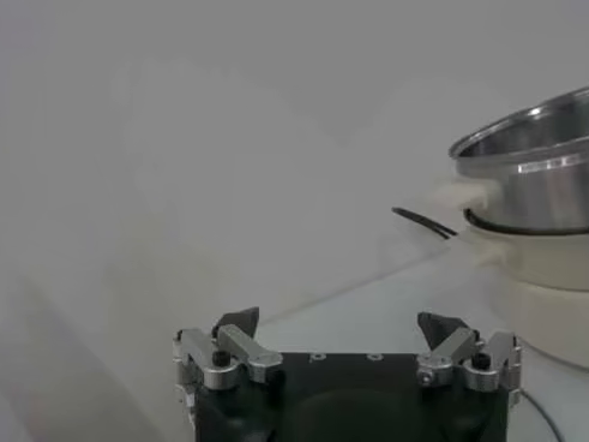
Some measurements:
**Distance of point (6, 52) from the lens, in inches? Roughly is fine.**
25 inches.

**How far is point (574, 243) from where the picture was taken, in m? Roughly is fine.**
0.31 metres.

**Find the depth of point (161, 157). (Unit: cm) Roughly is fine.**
66 centimetres.

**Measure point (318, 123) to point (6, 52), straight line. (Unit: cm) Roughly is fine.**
49 centimetres.

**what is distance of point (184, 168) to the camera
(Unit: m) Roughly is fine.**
0.67 metres.

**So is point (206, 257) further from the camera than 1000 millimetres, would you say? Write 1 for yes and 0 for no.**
0

